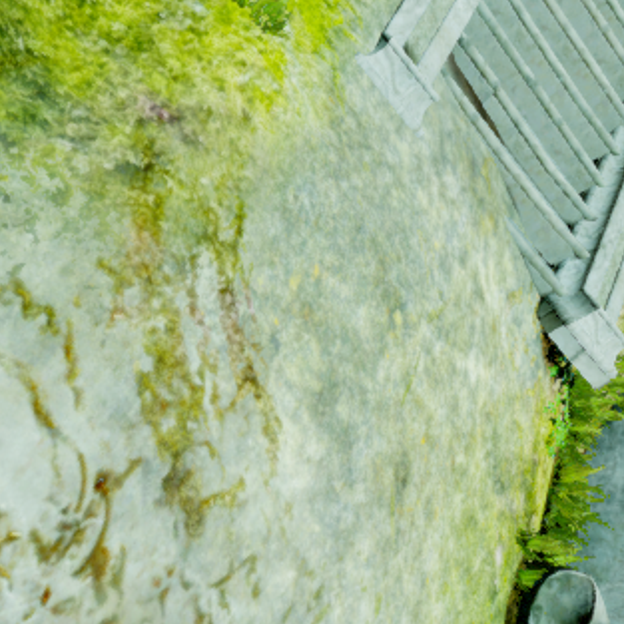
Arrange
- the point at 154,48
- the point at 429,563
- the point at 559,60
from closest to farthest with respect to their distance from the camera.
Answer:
the point at 154,48 → the point at 429,563 → the point at 559,60

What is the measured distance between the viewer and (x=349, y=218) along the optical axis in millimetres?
3442

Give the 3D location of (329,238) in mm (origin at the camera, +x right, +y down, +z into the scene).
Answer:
(65, -359, 3286)

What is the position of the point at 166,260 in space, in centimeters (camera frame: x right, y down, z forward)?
(-59, -20, 251)

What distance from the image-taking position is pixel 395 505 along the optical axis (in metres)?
3.41

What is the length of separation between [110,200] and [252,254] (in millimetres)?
705

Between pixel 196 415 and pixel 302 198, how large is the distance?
1248 millimetres

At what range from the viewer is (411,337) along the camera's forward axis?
3.74m

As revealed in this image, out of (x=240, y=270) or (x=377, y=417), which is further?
(x=377, y=417)

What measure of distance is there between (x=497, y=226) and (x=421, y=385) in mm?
1762

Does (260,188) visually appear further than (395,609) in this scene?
No

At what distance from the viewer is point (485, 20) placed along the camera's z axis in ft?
17.4

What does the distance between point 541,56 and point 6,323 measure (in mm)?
5174

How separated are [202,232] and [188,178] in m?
0.23

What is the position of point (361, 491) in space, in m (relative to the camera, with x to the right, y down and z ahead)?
(0.23, 0.90, 3.19)

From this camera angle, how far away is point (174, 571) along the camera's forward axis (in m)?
2.28

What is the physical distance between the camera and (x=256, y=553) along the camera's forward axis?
257 cm

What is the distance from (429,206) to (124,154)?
2245mm

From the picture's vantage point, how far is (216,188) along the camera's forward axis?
109 inches

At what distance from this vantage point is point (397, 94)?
420 cm

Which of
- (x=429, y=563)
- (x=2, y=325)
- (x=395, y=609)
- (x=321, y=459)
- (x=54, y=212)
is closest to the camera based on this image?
(x=2, y=325)

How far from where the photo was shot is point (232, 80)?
2939 mm

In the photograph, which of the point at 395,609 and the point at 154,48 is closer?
the point at 154,48
